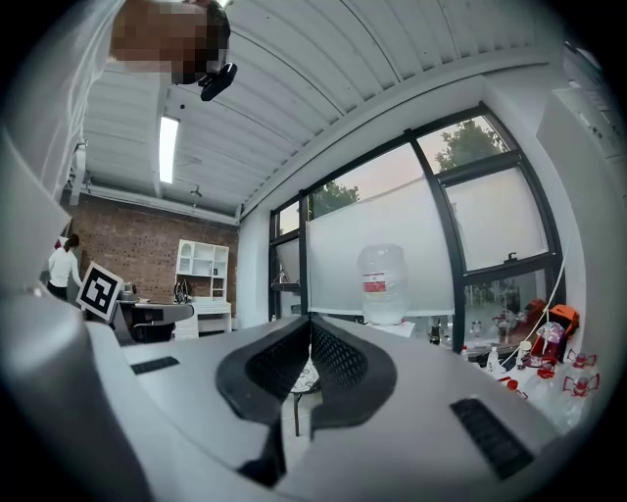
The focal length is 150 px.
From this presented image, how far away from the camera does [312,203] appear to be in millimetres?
2294

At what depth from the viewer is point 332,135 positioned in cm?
146.8

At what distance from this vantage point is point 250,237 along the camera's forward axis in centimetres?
291.7

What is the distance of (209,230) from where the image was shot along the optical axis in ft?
9.800

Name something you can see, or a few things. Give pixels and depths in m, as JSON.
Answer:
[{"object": "bottle", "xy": [383, 283], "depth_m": 0.736}]

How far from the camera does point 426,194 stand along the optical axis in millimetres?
1114

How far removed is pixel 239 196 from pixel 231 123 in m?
1.701

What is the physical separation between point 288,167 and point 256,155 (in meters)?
0.514

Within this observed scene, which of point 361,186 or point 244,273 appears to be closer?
point 361,186

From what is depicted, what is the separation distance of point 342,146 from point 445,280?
5.785 feet

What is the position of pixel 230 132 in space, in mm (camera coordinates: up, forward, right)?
(1458, 1456, -1023)

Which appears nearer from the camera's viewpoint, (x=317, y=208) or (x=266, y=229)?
(x=317, y=208)

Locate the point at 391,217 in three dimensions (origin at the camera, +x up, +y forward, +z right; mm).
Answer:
(309, 1351, 785)

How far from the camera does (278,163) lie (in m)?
2.106

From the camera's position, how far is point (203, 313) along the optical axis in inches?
83.32

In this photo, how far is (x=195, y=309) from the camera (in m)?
2.035

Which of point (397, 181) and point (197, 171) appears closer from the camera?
point (397, 181)

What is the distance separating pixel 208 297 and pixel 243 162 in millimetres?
2690
